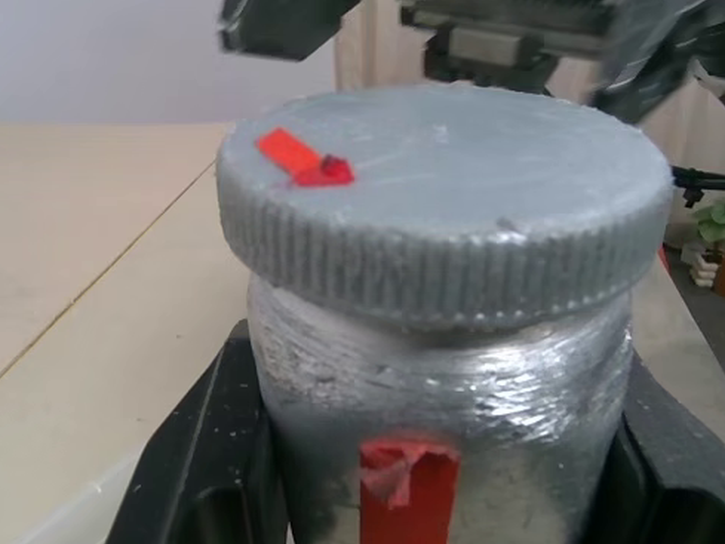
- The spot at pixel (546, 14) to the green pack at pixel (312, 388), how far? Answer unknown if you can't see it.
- unknown
- how far between the spot at pixel (492, 61) and the spot at pixel (442, 94)
- ~7.4 cm
- Give the depth of the spot at pixel (295, 346) relative to the camera.
- ~5.8 cm
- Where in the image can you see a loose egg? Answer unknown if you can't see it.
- unknown
